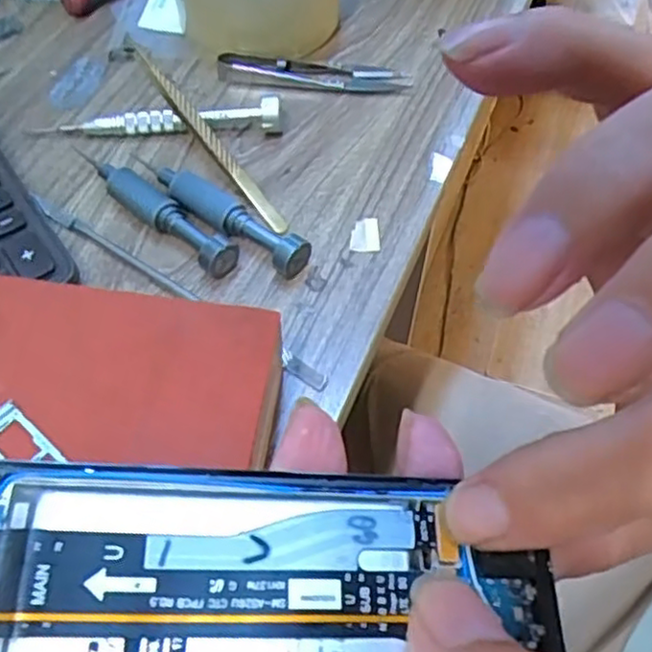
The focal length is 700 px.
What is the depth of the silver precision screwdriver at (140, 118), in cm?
35.3
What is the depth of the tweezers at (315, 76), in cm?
38.6
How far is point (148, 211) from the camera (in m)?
0.31
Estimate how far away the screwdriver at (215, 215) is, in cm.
32.1
